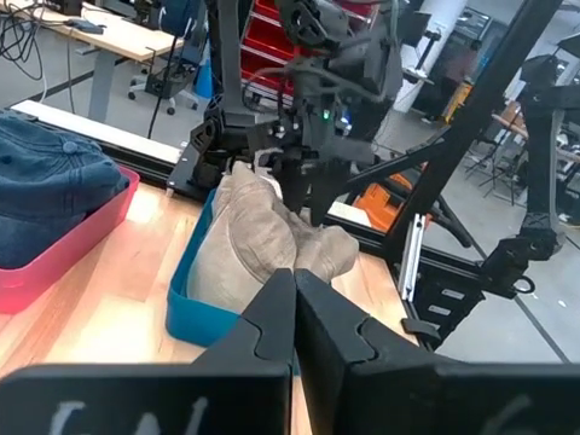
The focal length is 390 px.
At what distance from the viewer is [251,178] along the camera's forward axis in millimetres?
454

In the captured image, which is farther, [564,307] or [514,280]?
[564,307]

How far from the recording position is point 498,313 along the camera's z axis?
2.67 meters

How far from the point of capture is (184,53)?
8.225 feet

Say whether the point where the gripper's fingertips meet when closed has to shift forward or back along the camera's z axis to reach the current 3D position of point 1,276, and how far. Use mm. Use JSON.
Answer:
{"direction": "forward", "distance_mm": 219}

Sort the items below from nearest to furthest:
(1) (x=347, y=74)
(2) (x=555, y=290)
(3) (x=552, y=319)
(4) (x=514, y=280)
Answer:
(1) (x=347, y=74), (4) (x=514, y=280), (3) (x=552, y=319), (2) (x=555, y=290)

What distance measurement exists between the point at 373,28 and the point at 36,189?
0.40m

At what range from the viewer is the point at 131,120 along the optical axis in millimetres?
2972

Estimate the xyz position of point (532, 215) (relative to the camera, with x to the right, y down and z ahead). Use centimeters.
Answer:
(43.9, -0.3, 74.7)

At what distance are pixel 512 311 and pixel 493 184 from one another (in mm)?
2694

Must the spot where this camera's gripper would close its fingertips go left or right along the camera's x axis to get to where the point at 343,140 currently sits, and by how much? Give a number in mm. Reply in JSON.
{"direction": "right", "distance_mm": 58}

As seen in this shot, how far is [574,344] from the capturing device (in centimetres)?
267.8

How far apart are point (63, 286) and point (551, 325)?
319.2 centimetres

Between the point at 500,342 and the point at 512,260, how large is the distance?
6.254 ft

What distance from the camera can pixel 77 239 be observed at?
0.42 m

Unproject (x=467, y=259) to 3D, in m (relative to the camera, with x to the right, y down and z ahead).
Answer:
(0.369, 0.088, 0.852)

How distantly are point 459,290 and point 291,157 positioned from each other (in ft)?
1.63

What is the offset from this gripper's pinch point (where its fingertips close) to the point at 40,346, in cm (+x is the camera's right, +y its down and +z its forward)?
(-23.8, 10.2, 24.0)

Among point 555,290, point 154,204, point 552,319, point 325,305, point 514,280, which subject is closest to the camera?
point 325,305

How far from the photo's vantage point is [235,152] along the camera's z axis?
2.145ft

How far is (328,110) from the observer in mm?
468

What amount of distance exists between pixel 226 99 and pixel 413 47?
4112 millimetres

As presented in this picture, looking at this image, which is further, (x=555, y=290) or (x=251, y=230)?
(x=555, y=290)

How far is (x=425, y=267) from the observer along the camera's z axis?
30.10 inches

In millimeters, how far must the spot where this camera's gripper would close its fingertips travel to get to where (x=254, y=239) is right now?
322

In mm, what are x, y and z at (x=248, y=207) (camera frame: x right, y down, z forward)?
(-48, -12, 439)

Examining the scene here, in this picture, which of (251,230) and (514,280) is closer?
(251,230)
